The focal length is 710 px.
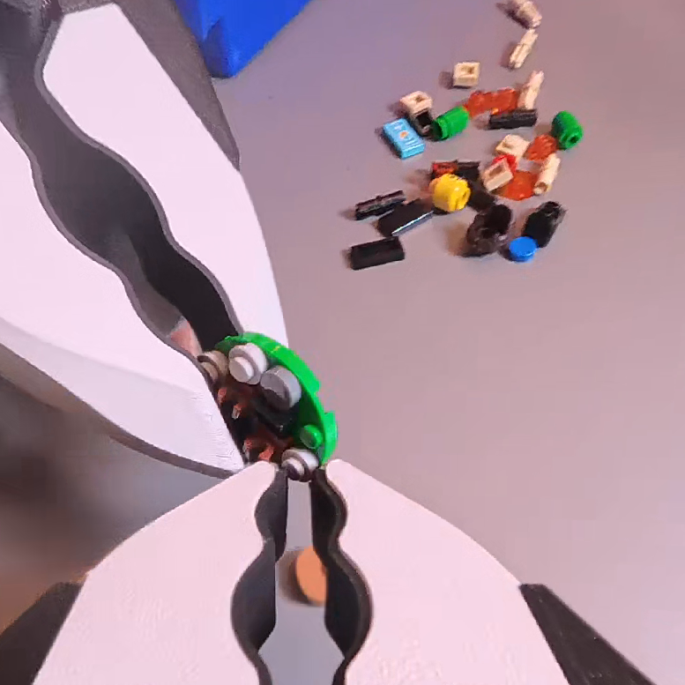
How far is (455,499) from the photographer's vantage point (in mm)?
182

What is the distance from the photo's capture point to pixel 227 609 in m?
0.08

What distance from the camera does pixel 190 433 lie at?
0.14 metres

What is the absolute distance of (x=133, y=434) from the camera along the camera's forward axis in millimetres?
133

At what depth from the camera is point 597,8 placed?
318 millimetres

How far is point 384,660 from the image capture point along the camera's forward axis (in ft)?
0.25

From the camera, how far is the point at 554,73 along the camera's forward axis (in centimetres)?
29.4

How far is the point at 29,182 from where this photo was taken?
137 millimetres

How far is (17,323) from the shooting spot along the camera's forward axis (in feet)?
0.41
